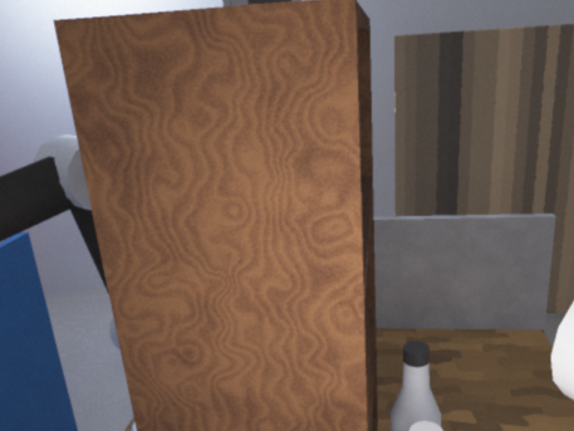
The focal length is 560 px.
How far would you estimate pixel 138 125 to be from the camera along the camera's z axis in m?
0.366

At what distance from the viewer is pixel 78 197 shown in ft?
2.136

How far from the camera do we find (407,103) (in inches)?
88.81

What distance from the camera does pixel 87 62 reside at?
0.359 metres

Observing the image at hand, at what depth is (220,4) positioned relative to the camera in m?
2.788

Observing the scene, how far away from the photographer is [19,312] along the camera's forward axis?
1191mm

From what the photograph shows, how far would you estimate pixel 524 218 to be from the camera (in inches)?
41.80

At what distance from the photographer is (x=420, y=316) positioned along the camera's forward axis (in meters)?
1.157
